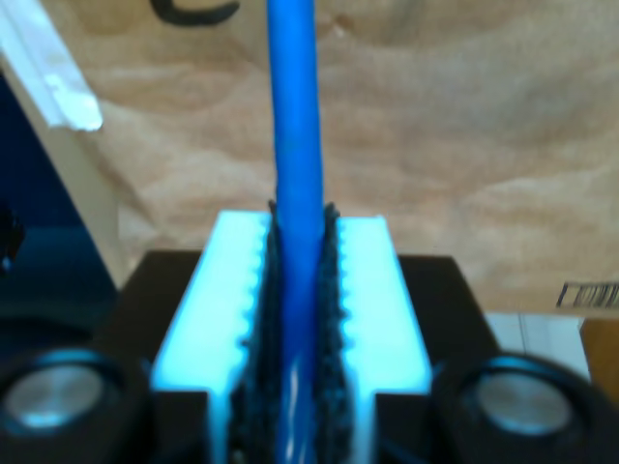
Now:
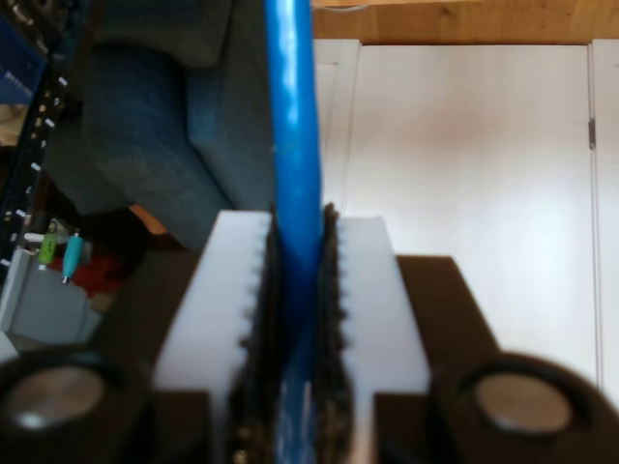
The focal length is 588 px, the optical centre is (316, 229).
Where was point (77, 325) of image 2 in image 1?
out of view
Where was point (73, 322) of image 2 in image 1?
out of view
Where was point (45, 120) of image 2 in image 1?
out of view
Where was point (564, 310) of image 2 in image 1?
out of view
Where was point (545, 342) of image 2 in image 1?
out of view
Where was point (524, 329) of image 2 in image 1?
out of view
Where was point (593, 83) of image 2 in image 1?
[526, 340]
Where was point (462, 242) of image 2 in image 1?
out of view
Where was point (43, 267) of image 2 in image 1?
out of view
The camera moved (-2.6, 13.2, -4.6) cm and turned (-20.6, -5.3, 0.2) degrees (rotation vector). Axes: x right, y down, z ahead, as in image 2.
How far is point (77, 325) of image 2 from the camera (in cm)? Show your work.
In image 1: out of view, so can't triangulate
Depth by eye ≈ 337.5 cm
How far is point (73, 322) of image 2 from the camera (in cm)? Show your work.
In image 1: out of view, so can't triangulate
Depth by eye ≈ 336.3 cm
